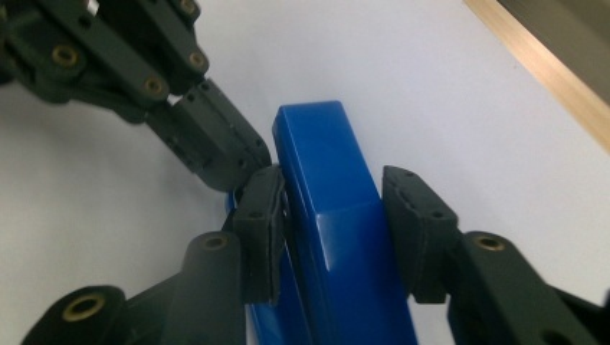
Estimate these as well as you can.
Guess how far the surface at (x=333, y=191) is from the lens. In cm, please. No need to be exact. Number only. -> 9
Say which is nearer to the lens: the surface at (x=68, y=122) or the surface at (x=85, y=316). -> surface at (x=85, y=316)
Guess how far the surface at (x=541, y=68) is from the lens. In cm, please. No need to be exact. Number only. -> 30
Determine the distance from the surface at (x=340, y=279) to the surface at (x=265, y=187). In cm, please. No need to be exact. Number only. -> 3
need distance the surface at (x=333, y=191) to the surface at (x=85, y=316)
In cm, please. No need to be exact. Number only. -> 6
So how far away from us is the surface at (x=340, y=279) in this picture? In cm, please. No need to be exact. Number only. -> 8
